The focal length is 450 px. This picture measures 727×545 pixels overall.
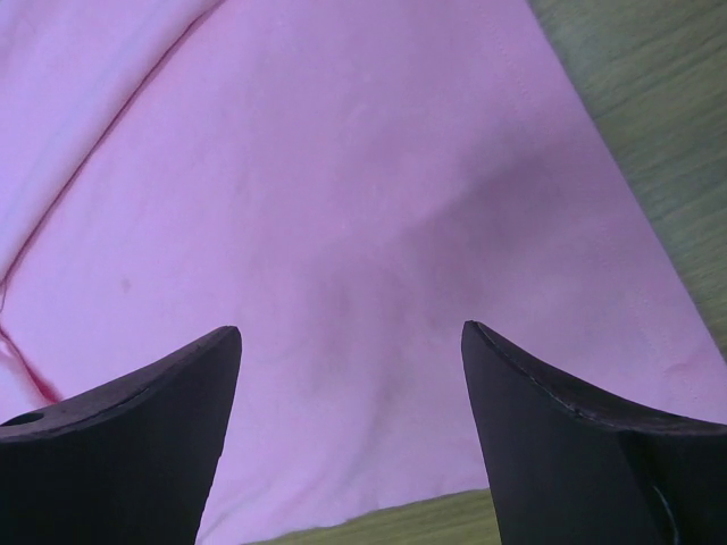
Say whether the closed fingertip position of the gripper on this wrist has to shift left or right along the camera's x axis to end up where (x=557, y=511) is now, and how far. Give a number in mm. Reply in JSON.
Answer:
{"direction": "right", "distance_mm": 38}

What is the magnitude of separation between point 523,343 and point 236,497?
23.0 cm

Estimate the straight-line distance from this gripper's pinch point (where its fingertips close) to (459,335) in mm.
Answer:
88

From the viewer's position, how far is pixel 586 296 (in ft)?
0.637

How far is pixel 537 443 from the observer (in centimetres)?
8.5

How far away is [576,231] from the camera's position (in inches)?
7.38

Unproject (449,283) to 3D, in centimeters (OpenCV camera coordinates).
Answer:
(4.0, 0.4, 21.3)

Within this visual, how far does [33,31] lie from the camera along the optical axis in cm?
24.7

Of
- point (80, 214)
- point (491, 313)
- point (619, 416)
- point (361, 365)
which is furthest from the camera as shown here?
point (80, 214)

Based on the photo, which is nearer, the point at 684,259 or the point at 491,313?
the point at 684,259

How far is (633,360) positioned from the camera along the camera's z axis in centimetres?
19.6

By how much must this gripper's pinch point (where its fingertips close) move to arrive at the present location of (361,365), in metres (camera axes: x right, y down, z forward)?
(0.003, 0.029, 0.095)

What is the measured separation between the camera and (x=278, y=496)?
299 millimetres

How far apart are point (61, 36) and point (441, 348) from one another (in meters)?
0.263

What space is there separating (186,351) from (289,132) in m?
0.134

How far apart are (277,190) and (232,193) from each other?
2.7 centimetres

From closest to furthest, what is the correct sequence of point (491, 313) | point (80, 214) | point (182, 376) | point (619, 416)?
1. point (619, 416)
2. point (182, 376)
3. point (491, 313)
4. point (80, 214)

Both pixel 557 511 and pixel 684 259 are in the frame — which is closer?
pixel 557 511

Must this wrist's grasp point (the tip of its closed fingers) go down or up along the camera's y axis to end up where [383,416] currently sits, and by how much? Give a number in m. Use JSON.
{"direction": "down", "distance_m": 0.059}

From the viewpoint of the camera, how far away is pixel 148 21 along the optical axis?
0.222 m

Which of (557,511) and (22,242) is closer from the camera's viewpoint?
(557,511)

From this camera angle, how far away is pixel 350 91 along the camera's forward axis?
20.0 cm

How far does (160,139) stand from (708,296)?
269 millimetres

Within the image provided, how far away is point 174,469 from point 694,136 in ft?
0.654

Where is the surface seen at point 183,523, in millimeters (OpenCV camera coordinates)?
(-42, 58, 103)

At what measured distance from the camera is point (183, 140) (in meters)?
0.236

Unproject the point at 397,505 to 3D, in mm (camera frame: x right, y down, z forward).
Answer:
(19, 138, 268)
